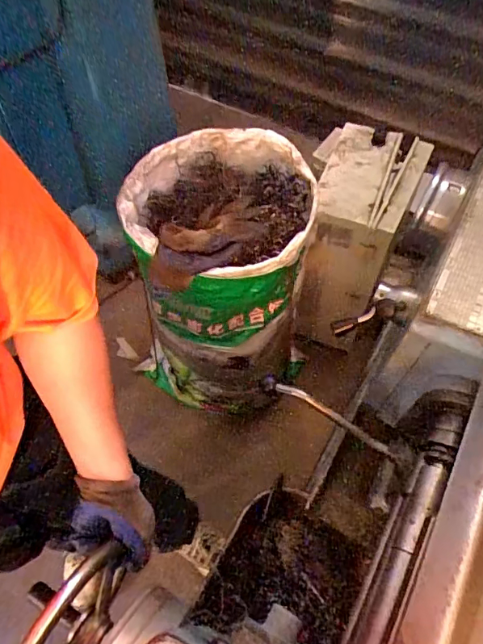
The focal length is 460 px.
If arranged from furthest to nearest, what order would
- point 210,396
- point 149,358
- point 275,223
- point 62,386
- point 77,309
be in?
1. point 149,358
2. point 210,396
3. point 275,223
4. point 62,386
5. point 77,309

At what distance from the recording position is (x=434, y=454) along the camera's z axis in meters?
0.546

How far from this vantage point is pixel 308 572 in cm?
82.0

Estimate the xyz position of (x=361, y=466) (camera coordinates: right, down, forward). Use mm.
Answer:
(212, 254, 814)

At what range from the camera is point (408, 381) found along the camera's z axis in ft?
2.046

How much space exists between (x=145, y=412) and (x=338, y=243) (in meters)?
0.681

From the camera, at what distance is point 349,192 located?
41.98 inches

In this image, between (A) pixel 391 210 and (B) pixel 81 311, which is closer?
(B) pixel 81 311

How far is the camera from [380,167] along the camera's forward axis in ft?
3.861

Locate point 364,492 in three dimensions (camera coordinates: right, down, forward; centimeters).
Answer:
(21.7, 30.1, 81.3)

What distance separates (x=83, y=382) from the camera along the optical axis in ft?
1.451

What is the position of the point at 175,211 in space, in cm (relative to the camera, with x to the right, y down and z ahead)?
(-12.2, -20.5, 85.8)

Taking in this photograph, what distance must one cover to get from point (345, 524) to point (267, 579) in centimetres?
16.9

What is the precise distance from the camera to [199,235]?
790 millimetres

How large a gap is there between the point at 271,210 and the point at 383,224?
1.124 ft

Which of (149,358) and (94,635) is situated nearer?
(94,635)

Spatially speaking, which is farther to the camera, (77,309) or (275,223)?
(275,223)

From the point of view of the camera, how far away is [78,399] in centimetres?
44.9

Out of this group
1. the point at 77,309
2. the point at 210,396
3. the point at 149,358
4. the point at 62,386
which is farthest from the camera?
the point at 149,358

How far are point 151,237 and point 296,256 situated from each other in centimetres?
26.1

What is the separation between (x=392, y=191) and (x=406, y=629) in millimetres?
946

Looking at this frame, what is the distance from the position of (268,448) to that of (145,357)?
420 millimetres

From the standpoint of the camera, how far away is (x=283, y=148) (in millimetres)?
875
